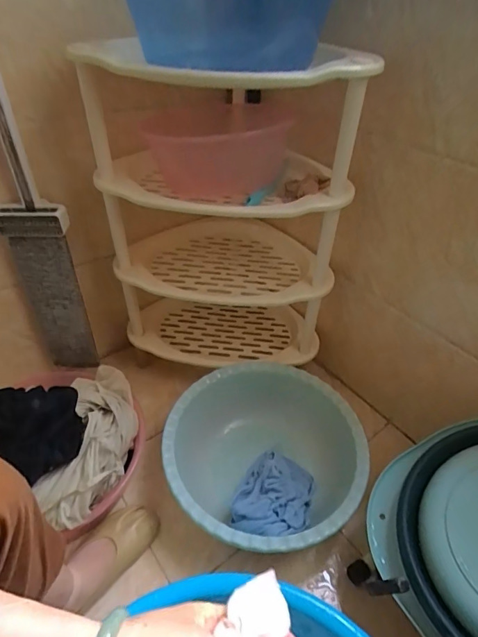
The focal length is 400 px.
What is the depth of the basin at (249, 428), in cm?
79.2
